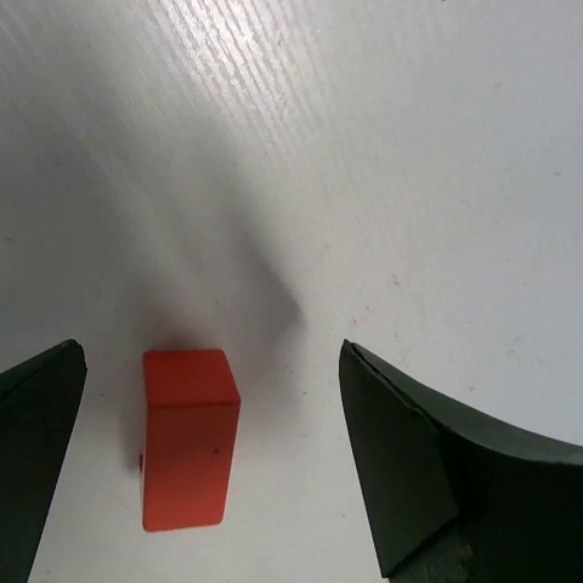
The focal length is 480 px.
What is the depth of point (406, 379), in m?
0.11
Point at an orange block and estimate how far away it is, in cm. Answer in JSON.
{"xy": [194, 401], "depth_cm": 14.6}
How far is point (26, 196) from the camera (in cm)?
13.6
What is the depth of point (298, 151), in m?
0.15
